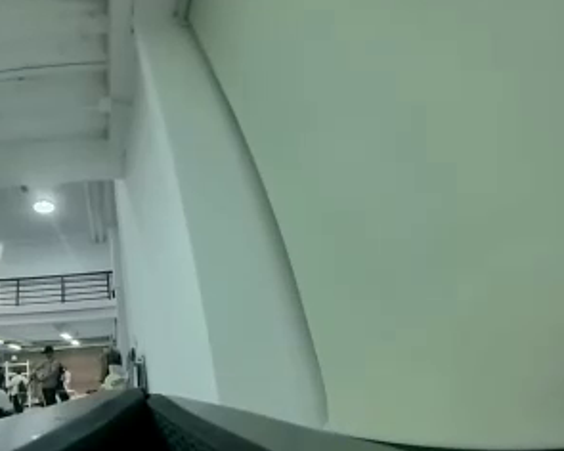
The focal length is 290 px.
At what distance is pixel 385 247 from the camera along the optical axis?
43.0 centimetres

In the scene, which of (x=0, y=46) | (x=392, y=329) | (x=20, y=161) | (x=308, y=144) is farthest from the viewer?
(x=20, y=161)

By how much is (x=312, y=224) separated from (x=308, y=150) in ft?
0.438

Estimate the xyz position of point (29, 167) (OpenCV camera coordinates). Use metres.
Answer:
(-1.508, -0.422, 1.311)

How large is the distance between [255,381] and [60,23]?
1.614 m

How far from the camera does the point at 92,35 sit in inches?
42.02

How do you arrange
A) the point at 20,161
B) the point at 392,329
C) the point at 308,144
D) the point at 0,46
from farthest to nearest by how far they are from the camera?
the point at 20,161 → the point at 0,46 → the point at 308,144 → the point at 392,329

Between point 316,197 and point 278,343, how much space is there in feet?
0.920

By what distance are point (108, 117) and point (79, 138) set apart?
0.265 metres

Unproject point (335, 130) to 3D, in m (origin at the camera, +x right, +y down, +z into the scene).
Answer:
(0.091, -0.150, 0.493)

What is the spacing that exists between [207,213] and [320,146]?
0.873 ft

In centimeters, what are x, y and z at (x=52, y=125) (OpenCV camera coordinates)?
(-132.5, -67.8, 134.0)

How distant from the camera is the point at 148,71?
787 millimetres

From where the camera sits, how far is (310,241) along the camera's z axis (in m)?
0.565

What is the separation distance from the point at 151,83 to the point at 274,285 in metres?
0.672

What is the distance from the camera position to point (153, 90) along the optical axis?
29.34 inches

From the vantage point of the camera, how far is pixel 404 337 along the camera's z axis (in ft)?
1.301

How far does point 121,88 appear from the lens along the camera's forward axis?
1.226 meters

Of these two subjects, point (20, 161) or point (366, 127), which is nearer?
point (366, 127)

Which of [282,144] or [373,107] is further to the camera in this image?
[282,144]

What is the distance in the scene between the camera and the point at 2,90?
0.991 metres

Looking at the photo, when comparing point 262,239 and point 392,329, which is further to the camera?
point 262,239

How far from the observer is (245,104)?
0.722 metres
